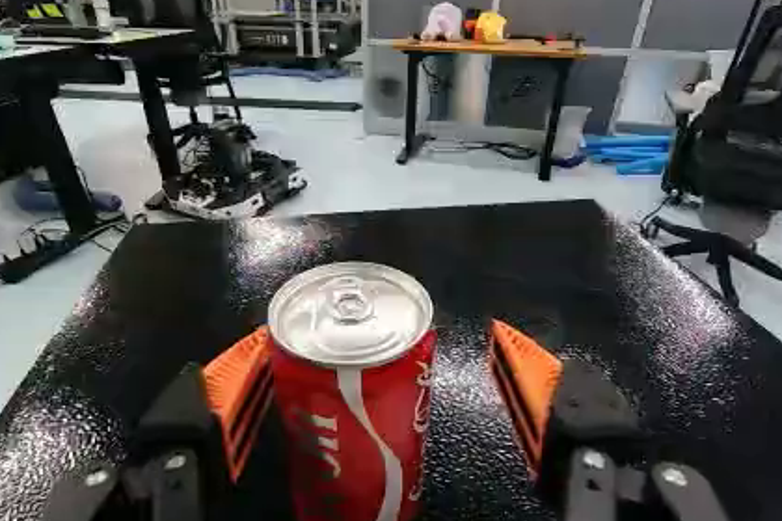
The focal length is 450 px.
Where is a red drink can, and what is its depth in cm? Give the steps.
Location: (354, 417)
Edge pixels: (278, 406), (429, 406)
Span in pixels = 429 - 278 = 151 px
Real span ≈ 5.0 cm
Distance = focal length × real span / span in pixels = 450 × 5.0 / 151 = 14.9 cm
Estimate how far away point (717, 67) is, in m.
1.972
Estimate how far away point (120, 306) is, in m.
0.308
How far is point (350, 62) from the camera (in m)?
5.733
